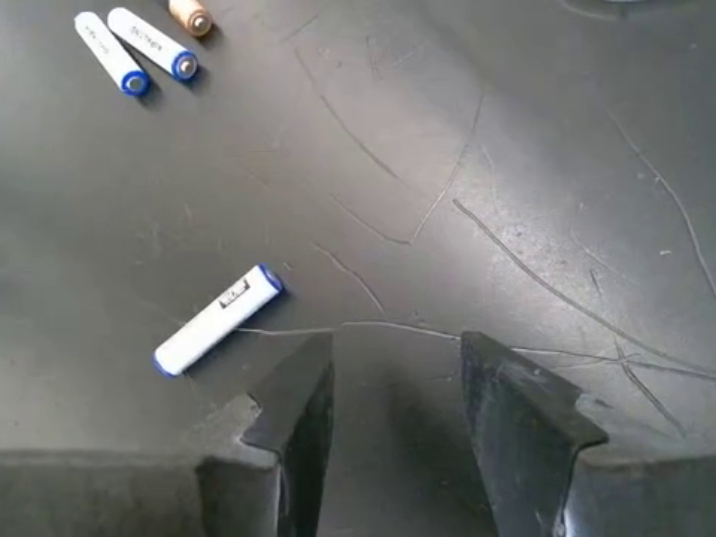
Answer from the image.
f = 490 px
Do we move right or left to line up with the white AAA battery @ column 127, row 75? left
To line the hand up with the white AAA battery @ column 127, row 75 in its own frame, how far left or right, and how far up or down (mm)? left: 90 millimeters / up: 61 millimeters
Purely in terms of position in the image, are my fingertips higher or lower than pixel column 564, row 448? higher
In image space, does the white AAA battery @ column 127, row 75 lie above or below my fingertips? above
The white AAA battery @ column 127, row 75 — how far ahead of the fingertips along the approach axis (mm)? 92 millimeters
